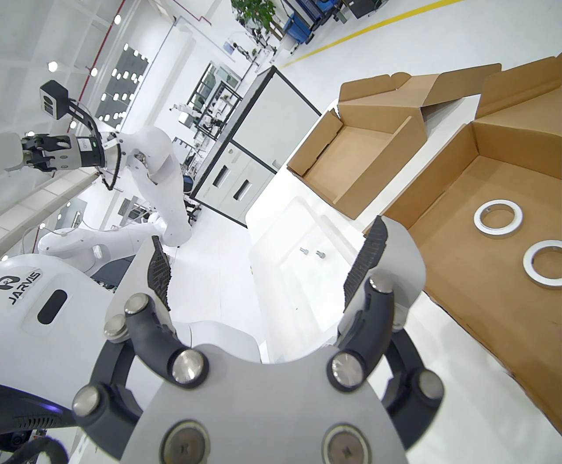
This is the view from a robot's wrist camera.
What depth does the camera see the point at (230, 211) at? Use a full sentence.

The camera is separated from the point at (230, 211) by 1.23 m.

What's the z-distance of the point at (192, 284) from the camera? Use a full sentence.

In camera coordinates, the point at (192, 284) has a depth of 3.16 m.

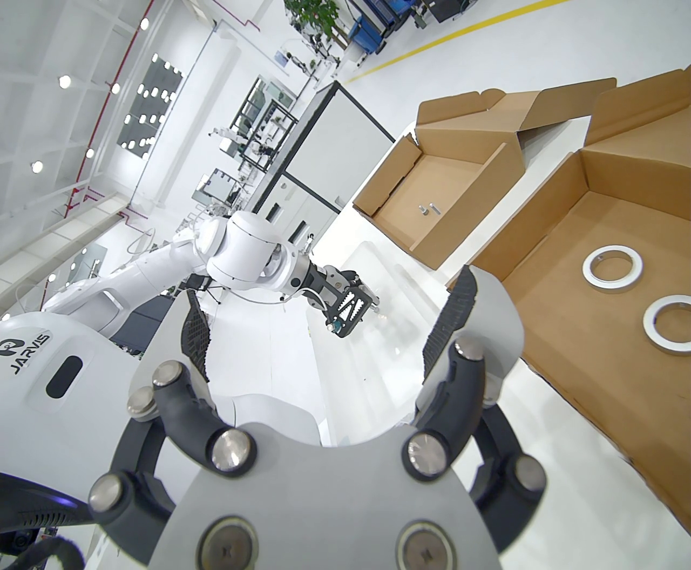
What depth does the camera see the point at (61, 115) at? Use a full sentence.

The camera is separated from the point at (61, 115) by 3.58 m.

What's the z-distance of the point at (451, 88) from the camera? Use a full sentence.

In camera coordinates, the point at (451, 88) has a depth of 2.06 m.

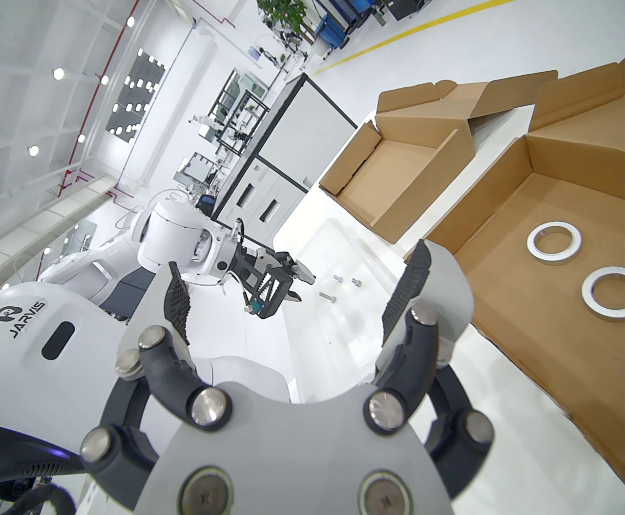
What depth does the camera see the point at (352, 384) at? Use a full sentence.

The camera is separated from the point at (352, 384) by 0.38 m.

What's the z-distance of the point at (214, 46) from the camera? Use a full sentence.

In camera coordinates, the point at (214, 46) has a depth of 4.39 m.

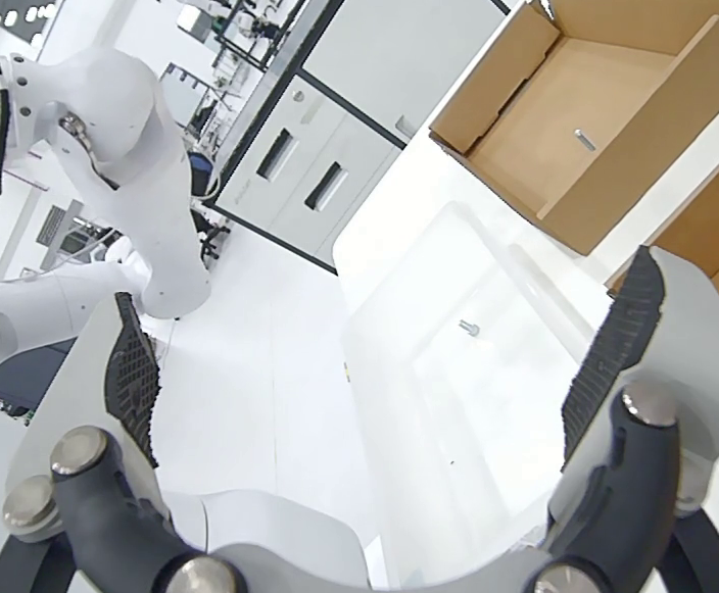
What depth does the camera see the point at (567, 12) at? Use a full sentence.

The camera is separated from the point at (567, 12) by 0.56 m.

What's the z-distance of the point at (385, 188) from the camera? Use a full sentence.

In camera coordinates, the point at (385, 188) has a depth of 0.88 m.

